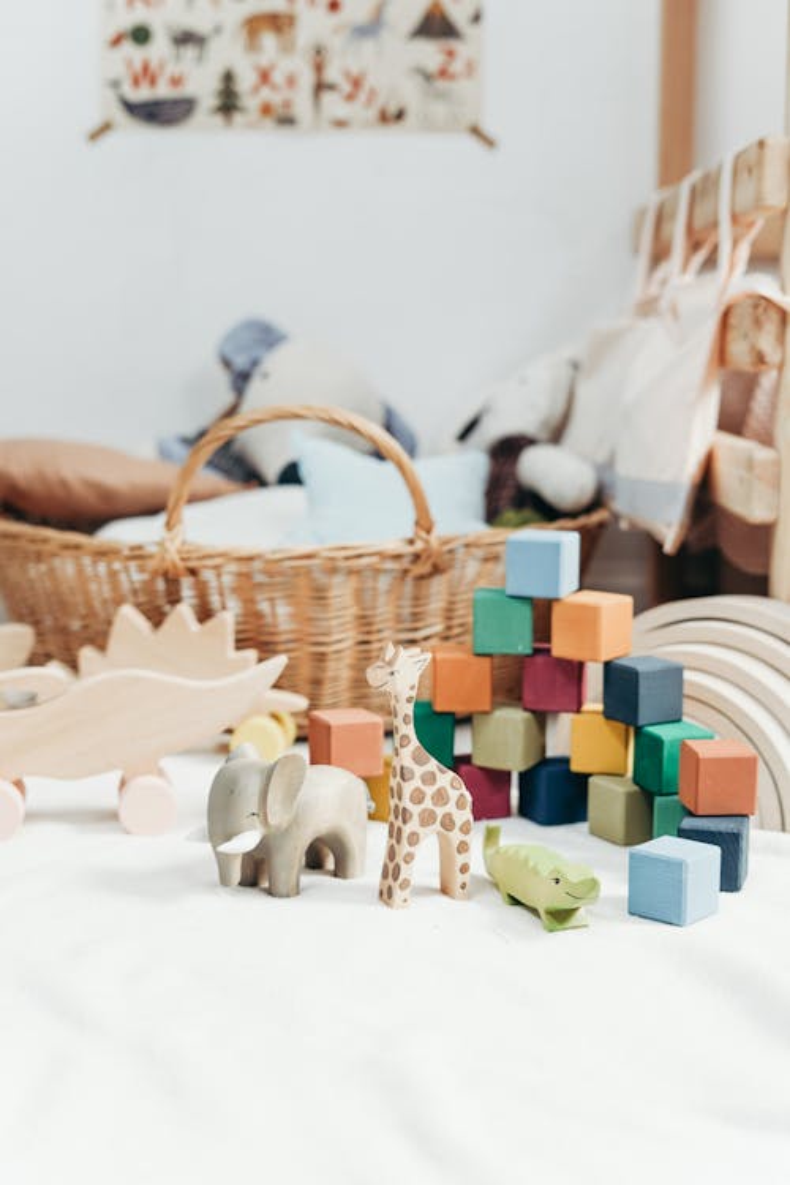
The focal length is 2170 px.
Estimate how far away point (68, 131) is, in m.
2.460
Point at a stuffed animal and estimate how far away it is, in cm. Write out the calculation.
Position in the image: (531, 440)
Edges: (526, 364), (539, 509)
Span in pixels = sqrt((539 - 526)**2 + (509 - 364)**2) = 146 px
Actual span ~ 14.9 cm
Depth = focal length * actual span / span in pixels = 2170 * 14.9 / 146 = 221.5 cm
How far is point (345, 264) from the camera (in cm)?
251.6
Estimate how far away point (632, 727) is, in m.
1.593
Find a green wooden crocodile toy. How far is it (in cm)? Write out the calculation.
Position in the image: (541, 880)
Edges: (484, 846), (586, 921)
Span in pixels = sqrt((586 - 484)**2 + (921 - 846)**2) = 127 px
Actual span ~ 8.4 cm
Depth = focal length * actual span / span in pixels = 2170 * 8.4 / 127 = 143.5 cm
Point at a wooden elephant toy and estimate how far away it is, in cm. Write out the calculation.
Position in the image: (285, 820)
Edges: (209, 817), (365, 825)
Span in pixels = sqrt((365 - 209)**2 + (825 - 817)**2) = 156 px
Actual span ~ 10.6 cm
Depth = focal length * actual span / span in pixels = 2170 * 10.6 / 156 = 147.4 cm
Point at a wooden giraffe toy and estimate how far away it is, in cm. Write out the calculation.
Position in the image: (421, 792)
Edges: (398, 647), (449, 896)
Span in pixels = sqrt((449 - 398)**2 + (896 - 647)**2) = 254 px
Actual span ~ 17.0 cm
Depth = focal length * actual span / span in pixels = 2170 * 17.0 / 254 = 145.2 cm
